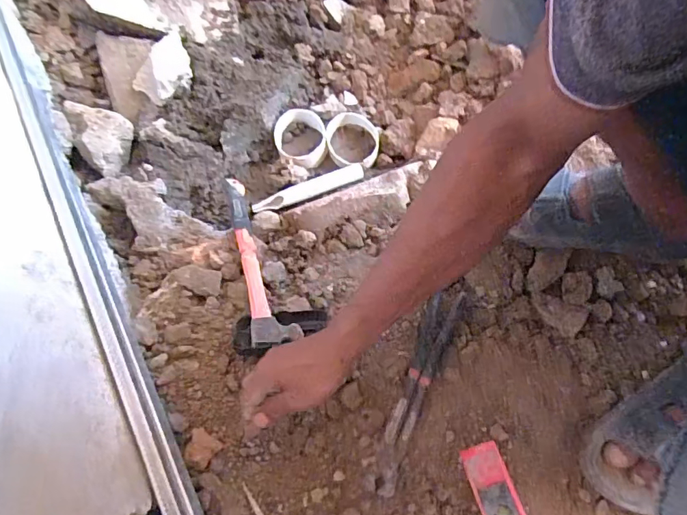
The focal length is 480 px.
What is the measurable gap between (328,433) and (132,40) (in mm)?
717

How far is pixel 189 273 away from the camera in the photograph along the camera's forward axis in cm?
58.8

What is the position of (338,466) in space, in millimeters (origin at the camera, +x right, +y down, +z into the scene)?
(-5, 227, 513)

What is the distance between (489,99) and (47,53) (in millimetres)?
752

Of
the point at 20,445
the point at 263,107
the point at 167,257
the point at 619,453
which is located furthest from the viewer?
the point at 263,107

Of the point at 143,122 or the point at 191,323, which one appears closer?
the point at 191,323

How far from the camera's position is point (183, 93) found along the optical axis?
31.79 inches

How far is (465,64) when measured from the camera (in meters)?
0.794

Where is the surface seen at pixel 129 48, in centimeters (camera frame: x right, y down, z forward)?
(-36.3, -35.3, 82.7)

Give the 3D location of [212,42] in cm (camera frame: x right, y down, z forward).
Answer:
(-22.3, -36.7, 83.2)

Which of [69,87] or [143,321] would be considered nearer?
[143,321]

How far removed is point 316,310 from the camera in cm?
57.4

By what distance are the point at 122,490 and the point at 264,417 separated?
13.0 cm

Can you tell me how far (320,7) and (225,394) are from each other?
695 millimetres

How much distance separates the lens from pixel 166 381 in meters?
0.552

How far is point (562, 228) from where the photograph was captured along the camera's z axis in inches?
22.25

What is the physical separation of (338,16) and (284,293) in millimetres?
551

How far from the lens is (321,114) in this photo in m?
0.820

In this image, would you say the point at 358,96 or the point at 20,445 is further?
the point at 358,96

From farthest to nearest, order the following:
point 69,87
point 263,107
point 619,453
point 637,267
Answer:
point 69,87 → point 263,107 → point 637,267 → point 619,453

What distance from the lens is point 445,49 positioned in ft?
2.653

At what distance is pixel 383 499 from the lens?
47.6cm

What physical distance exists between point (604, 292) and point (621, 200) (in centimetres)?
11.0
